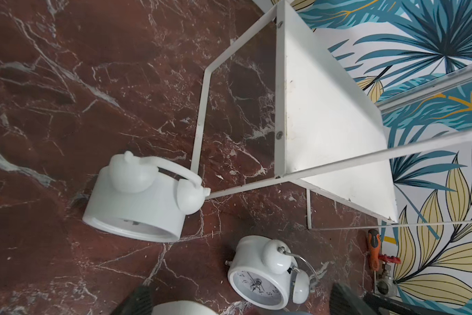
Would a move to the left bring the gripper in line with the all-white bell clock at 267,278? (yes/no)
No.
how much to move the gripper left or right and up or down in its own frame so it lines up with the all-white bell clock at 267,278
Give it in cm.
Right by 3.1 cm and down by 14.7 cm.
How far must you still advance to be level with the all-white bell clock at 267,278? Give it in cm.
12.1 cm.
